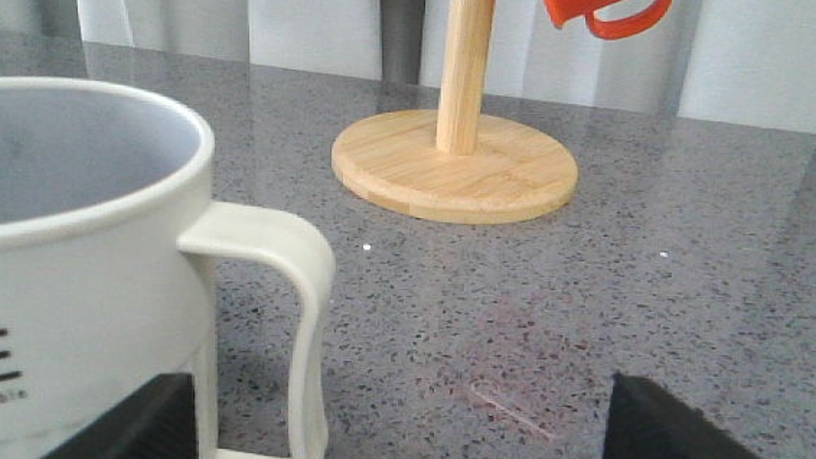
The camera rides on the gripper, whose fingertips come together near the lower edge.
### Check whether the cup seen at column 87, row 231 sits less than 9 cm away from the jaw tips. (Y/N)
Y

